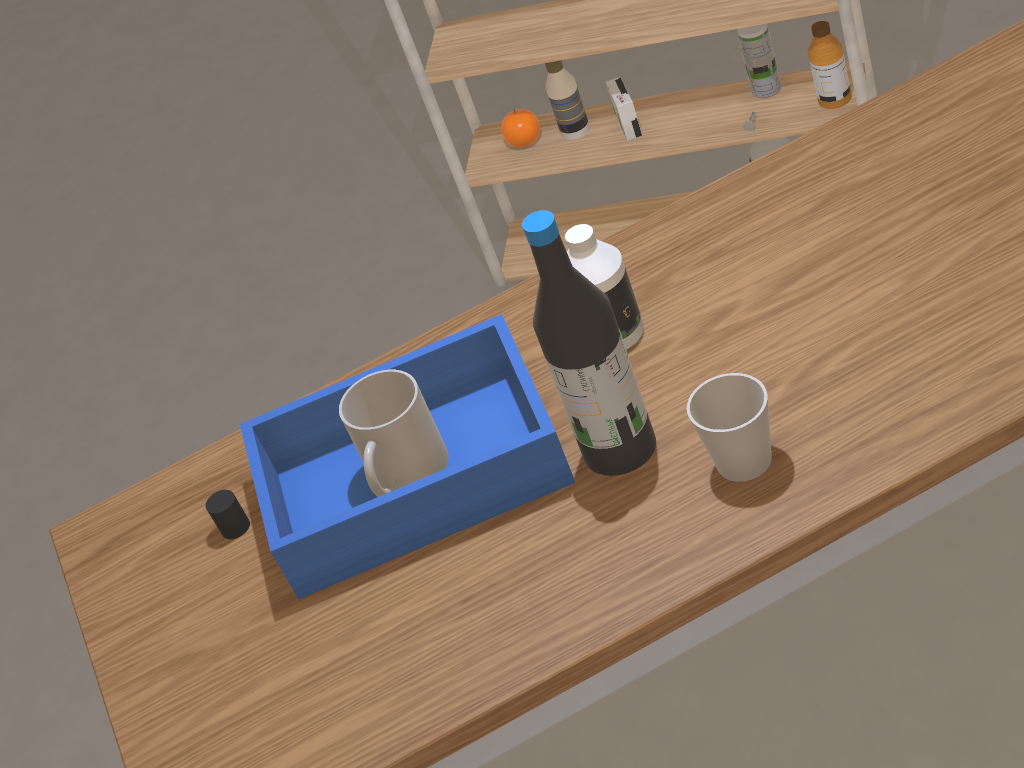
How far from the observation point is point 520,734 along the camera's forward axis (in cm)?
257.7

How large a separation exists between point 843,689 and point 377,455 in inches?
38.60

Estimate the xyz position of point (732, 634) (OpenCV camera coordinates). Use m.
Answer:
(0.324, 0.368, 2.595)

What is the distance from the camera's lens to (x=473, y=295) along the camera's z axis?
3.336 m

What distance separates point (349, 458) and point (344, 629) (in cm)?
23.2

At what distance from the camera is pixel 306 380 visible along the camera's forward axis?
3.299 m

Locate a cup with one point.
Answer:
(727, 412)

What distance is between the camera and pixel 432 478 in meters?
1.721

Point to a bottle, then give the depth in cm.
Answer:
[587,358], 165.1 cm

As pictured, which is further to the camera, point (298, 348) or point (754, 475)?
point (298, 348)

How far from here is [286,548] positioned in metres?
1.717

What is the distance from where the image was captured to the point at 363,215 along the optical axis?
3.626 metres

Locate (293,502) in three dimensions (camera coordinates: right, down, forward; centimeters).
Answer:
(-23.0, 12.5, 186.1)

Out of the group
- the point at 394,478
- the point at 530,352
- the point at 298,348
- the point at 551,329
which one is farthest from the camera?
the point at 298,348

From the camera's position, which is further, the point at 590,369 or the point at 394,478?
the point at 394,478

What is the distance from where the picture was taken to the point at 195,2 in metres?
4.512

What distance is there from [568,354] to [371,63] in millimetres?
2529

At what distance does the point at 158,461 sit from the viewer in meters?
3.255

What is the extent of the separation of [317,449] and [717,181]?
561 millimetres
